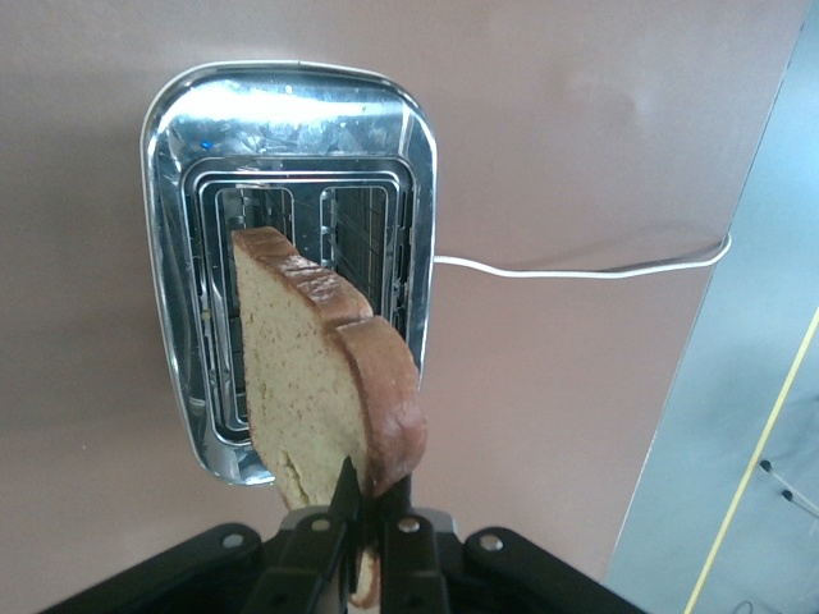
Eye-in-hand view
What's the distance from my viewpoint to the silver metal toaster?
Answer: ~25.4 cm
